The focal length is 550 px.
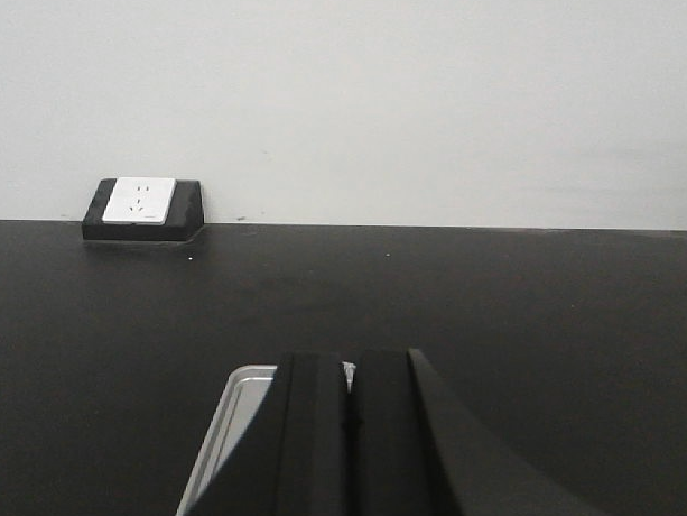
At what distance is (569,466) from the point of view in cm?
37.8

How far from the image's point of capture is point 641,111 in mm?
782

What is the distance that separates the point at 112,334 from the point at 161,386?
0.112 metres

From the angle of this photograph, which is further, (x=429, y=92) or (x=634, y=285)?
(x=429, y=92)

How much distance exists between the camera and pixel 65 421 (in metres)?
0.417

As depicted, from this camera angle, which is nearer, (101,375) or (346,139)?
(101,375)

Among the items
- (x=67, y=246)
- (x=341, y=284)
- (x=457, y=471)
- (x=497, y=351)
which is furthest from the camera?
(x=67, y=246)

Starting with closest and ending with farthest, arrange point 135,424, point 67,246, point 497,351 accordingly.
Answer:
point 135,424 → point 497,351 → point 67,246

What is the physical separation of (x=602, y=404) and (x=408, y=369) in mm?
398

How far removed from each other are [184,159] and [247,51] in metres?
0.184

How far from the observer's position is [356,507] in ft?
0.246

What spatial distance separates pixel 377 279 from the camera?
2.166 ft

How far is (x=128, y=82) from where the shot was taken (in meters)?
0.789

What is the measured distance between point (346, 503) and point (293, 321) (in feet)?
1.617

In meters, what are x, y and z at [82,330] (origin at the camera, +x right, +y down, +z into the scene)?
(-0.252, 0.070, 0.543)

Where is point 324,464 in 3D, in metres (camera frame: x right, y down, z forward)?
(-0.003, 0.029, 0.080)

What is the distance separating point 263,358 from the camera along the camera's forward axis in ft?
1.634

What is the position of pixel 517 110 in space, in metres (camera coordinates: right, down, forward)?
(0.247, -0.210, 0.786)

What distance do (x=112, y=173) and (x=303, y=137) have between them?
293 millimetres

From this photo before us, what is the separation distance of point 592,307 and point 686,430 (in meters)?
0.201

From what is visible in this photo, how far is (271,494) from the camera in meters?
0.073

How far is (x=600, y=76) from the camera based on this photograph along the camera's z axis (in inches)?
30.19

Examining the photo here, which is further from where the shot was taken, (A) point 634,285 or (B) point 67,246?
(B) point 67,246
